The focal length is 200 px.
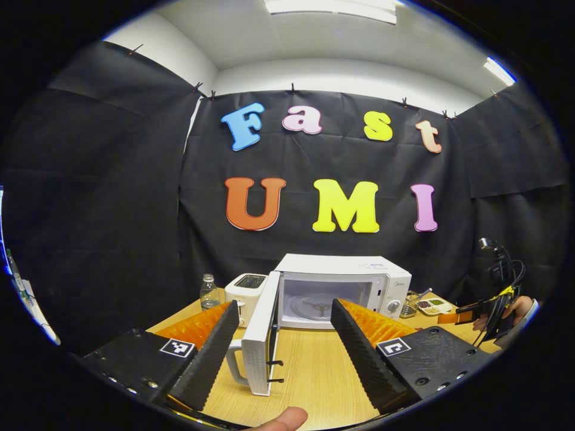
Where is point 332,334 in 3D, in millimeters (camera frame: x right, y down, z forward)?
(136, 409, 461)

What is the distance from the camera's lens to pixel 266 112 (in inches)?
37.52

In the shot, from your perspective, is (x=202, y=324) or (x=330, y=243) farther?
(x=330, y=243)

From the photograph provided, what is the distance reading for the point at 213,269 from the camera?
894 mm

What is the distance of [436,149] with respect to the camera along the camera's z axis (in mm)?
850

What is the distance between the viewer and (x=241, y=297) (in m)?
0.48

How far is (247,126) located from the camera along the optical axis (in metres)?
0.95

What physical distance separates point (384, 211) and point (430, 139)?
665 millimetres

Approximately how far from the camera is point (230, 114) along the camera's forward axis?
3.117 feet

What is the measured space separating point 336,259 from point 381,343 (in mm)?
612

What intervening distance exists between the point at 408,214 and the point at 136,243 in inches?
50.78

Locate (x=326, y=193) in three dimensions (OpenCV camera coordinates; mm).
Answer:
(189, -120, 903)

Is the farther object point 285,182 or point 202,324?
point 285,182

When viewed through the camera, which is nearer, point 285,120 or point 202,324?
point 202,324

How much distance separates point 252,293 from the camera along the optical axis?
1.595 ft

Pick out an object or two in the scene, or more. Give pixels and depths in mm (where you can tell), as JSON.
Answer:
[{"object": "white microwave", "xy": [344, 287], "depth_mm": 562}, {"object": "clear bottle", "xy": [209, 292]}, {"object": "white toaster", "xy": [246, 290], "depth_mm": 495}]

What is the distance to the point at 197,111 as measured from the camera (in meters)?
0.93

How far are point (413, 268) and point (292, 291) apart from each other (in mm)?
699
